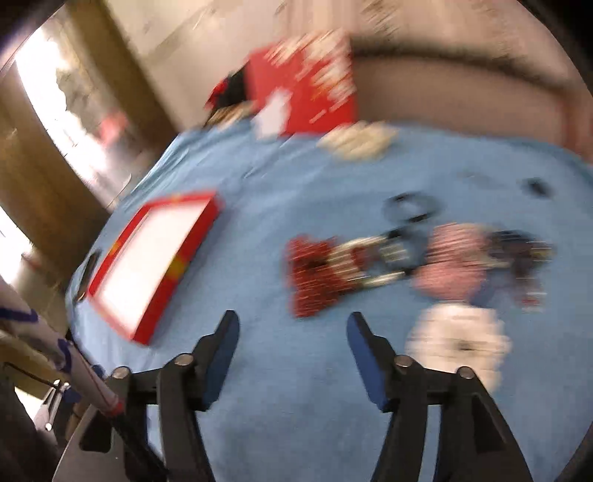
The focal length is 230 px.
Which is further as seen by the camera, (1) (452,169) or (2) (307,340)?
(1) (452,169)

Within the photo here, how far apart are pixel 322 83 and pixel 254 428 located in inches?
22.22

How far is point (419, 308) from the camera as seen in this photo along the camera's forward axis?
19.2 centimetres

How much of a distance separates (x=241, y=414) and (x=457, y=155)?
0.49 m

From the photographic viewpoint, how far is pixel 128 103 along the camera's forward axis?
2.440ft

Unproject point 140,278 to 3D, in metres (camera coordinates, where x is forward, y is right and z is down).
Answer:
(0.344, -0.275, 0.042)

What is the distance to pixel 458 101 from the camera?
0.31m

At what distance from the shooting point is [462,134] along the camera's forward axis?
1.109ft

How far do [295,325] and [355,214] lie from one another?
0.512ft

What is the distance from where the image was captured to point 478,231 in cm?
19.0

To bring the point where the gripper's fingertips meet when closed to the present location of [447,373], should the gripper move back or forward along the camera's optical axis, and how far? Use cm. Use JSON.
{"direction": "back", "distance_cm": 6.5}

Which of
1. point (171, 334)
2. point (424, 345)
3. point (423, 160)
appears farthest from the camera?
point (423, 160)

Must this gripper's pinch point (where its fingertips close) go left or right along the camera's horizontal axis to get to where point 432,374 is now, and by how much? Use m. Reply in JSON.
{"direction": "right", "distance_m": 0.052}

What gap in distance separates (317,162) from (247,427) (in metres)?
0.40

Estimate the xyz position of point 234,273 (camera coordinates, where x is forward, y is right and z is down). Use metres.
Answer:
(0.288, -0.075, 0.023)

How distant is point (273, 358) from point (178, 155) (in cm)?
72.7

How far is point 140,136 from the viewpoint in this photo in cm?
88.7

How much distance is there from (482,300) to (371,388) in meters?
0.19

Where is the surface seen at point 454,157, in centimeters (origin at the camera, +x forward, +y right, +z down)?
(29.5, 28.1, -17.0)

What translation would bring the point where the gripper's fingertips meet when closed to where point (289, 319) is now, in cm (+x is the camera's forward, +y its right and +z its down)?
(10.0, -0.5, 2.9)

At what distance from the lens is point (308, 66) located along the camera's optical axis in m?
0.36

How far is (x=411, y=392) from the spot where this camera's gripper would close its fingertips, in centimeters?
8.2

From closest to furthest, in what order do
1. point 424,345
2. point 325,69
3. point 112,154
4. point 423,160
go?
point 424,345, point 423,160, point 325,69, point 112,154

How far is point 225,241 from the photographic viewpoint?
33.0 cm

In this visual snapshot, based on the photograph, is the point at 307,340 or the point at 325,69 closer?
the point at 307,340

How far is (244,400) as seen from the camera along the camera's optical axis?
0.19 meters
